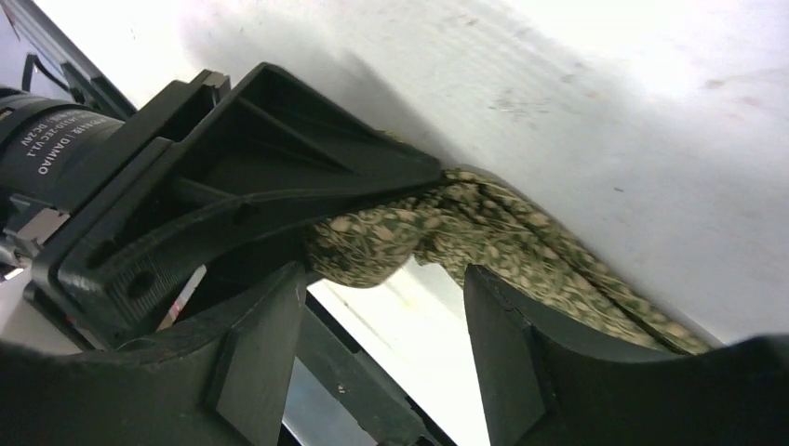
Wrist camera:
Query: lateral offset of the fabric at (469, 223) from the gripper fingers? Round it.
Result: 4 centimeters to the right
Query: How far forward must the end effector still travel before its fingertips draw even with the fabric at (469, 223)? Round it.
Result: 3 centimeters
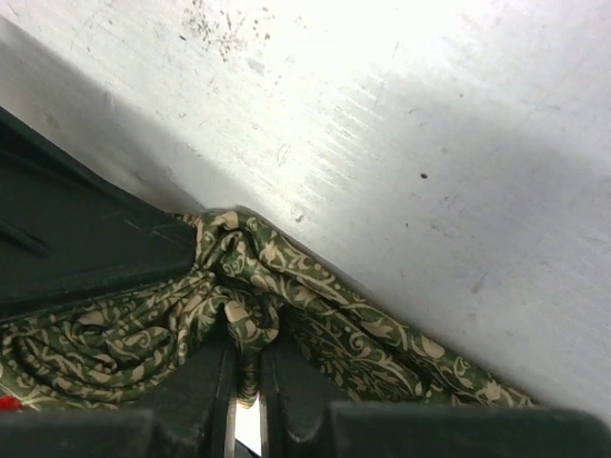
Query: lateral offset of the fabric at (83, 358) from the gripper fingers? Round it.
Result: 4 centimeters to the left
